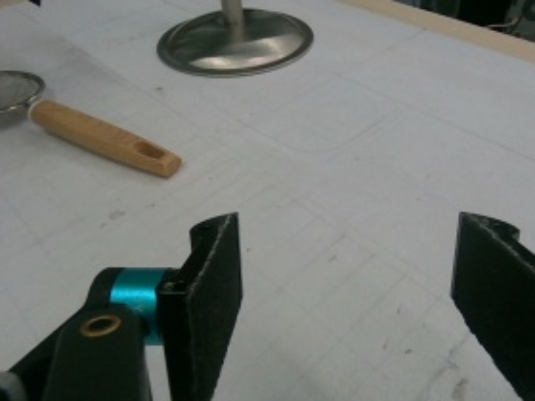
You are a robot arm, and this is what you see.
The wooden handle is how far from the camera? Answer in a sentence.
From where the picture was taken, the wooden handle is about 27.5 cm away.
I'm about to grab the wooden handle. How wide is it? Answer in a sentence.
To fit around the wooden handle, the fingers should spread 2.1 cm.
